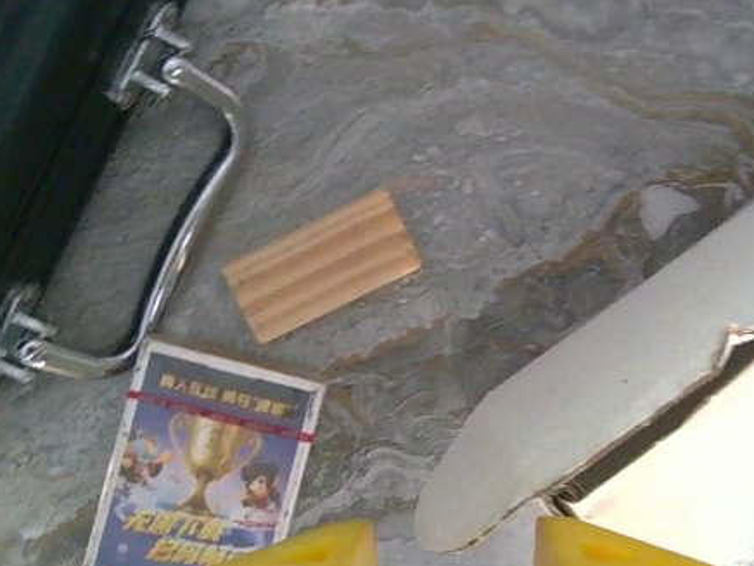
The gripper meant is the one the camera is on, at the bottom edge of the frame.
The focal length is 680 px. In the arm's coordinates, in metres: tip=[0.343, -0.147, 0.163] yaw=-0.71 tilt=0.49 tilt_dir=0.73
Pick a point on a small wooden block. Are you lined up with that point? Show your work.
Small wooden block: pixel (343, 257)
Spot straight below the gripper: (424, 418)
Error right in the picture ≈ -0.026 m
Error up in the picture ≈ 0.055 m
Picture right, in the arm's axes = (cos(yaw), sin(yaw)) = (cos(-0.71), sin(-0.71)) = (0.758, -0.652)
Picture up, in the arm's axes = (-sin(yaw), cos(yaw)) = (0.652, 0.758)
Move = error right * picture right + error up * picture up = -0.026 * (0.758, -0.652) + 0.055 * (0.652, 0.758) = (0.016, 0.059) m
Target = tip + move = (0.343, -0.147) + (0.016, 0.059) = (0.359, -0.088) m
Length of the move = sqrt(0.016^2 + 0.059^2) = 0.061 m
Lined up (within 0.02 m)? 0.061 >= 0.02, so no
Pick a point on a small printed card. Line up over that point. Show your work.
Small printed card: pixel (217, 431)
Spot straight below the gripper: (424, 418)
Error right in the picture ≈ -0.066 m
Error up in the picture ≈ -0.001 m
Picture right, in the arm's axes = (cos(yaw), sin(yaw)) = (cos(-0.71), sin(-0.71)) = (0.758, -0.652)
Picture up, in the arm's axes = (-sin(yaw), cos(yaw)) = (0.652, 0.758)
Move = error right * picture right + error up * picture up = -0.066 * (0.758, -0.652) + (-0.001) * (0.652, 0.758) = (-0.051, 0.042) m
Target = tip + move = (0.343, -0.147) + (-0.051, 0.042) = (0.292, -0.105) m
Length of the move = sqrt((-0.051)^2 + 0.042^2) = 0.066 m
Lined up to begin with (within 0.02 m)? 0.066 >= 0.02, so no
